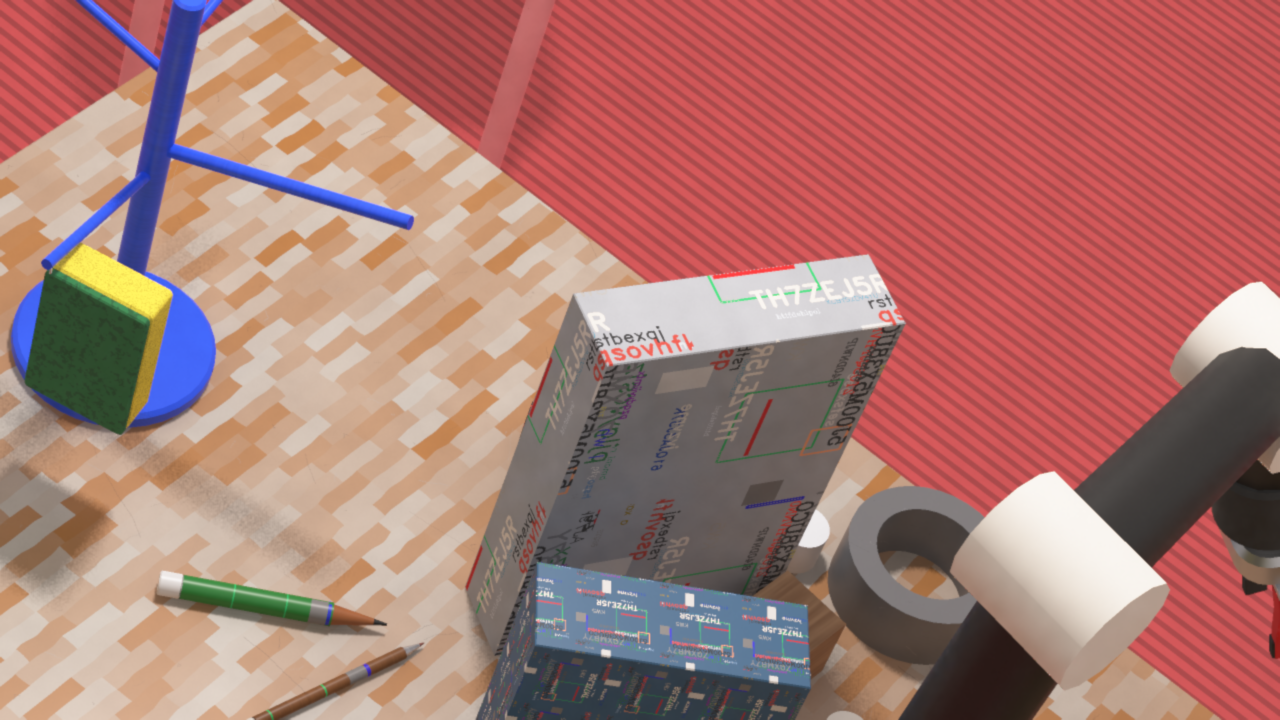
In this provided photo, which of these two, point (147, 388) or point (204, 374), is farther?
point (204, 374)

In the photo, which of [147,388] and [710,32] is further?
[710,32]

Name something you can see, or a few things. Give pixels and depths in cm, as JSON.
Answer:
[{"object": "sponge", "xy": [97, 337], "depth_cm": 205.7}, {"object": "box", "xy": [687, 430], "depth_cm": 205.3}]

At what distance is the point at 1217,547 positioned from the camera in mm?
3534

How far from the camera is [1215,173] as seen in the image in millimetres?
3919

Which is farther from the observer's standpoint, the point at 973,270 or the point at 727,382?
the point at 973,270

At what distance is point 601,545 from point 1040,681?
19.55 inches

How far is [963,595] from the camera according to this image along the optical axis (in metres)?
2.25

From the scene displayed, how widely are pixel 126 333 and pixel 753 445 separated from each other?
15.47 inches

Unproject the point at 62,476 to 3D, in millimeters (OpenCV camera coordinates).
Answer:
(-376, 76, 2185)

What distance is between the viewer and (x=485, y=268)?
2.40 meters

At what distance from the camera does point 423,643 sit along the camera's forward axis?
2167 mm

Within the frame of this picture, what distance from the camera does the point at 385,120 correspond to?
247.1cm

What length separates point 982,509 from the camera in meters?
3.48

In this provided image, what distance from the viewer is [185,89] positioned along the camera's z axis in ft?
6.80

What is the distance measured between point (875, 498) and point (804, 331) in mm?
296

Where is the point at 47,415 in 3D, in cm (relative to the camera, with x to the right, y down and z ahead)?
(-39.1, 3.7, 221.4)

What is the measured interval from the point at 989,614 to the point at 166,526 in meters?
0.70
